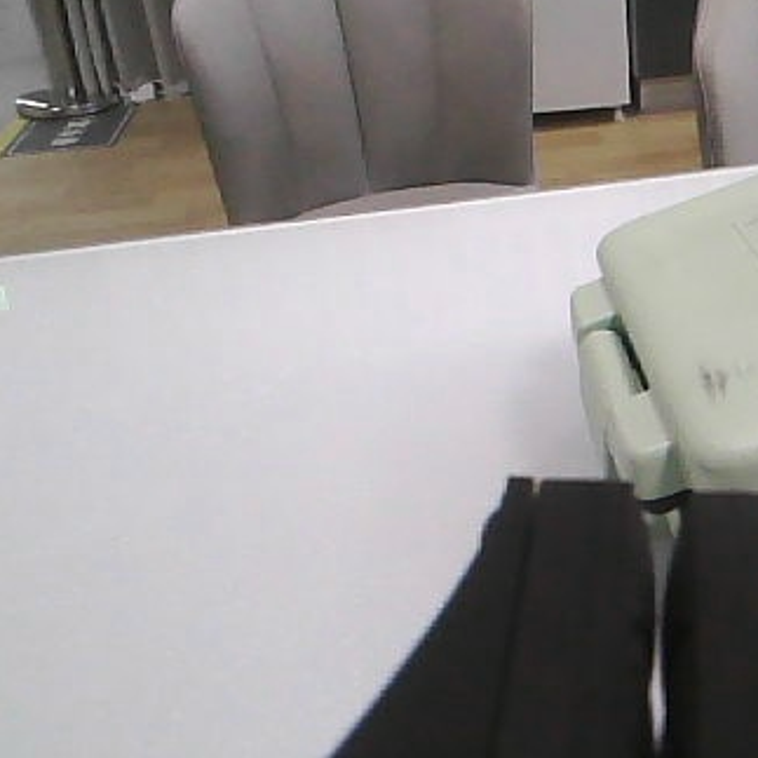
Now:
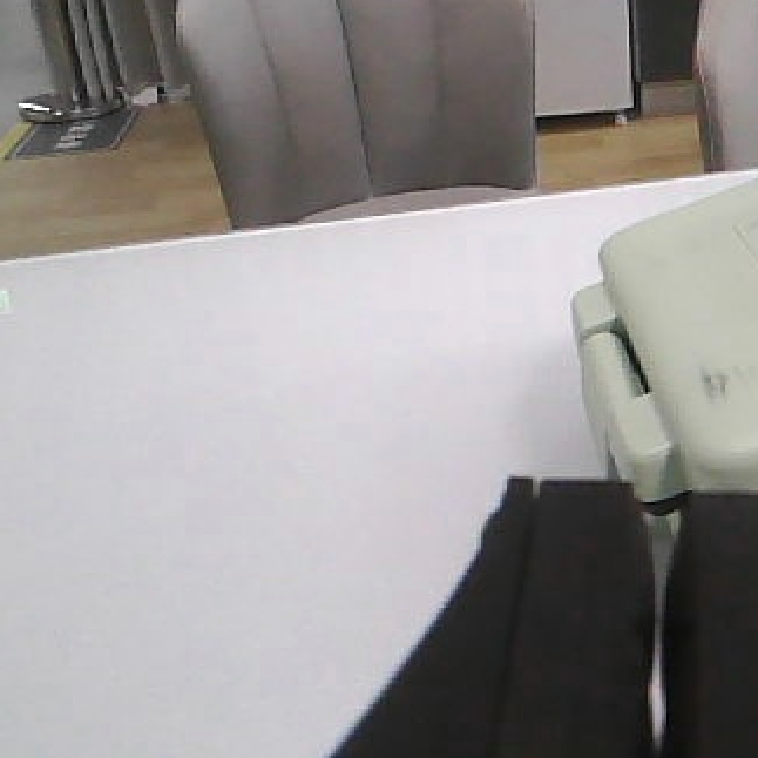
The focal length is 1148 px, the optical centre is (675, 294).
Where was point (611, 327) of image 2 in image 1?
[610, 324]
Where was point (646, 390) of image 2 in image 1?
[645, 388]
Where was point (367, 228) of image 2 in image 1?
[364, 225]
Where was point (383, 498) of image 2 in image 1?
[381, 496]
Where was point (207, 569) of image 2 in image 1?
[204, 567]
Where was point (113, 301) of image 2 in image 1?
[110, 298]
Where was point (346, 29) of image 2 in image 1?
[343, 25]
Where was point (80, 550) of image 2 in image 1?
[77, 548]
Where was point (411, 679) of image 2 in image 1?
on the gripper
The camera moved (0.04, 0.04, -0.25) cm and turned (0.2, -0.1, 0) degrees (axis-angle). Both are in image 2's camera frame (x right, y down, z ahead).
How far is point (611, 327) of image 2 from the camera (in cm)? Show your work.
Same point in image 1: (610, 324)
Lens distortion: small
Corrected for the turn = (610, 324) rotated by (-0.2, 0.1, 0) degrees = (612, 328)
Parallax in x = 612 - 611 = 1 px, too small to triangulate
Depth by eye: about 55.5 cm
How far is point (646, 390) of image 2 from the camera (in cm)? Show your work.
Same point in image 1: (645, 388)
Lens distortion: small
Corrected for the turn = (645, 388) rotated by (-0.2, 0.1, 0) degrees = (647, 392)
Parallax in y = 392 - 390 = 2 px, too small to triangulate
Depth by eye: about 50.1 cm
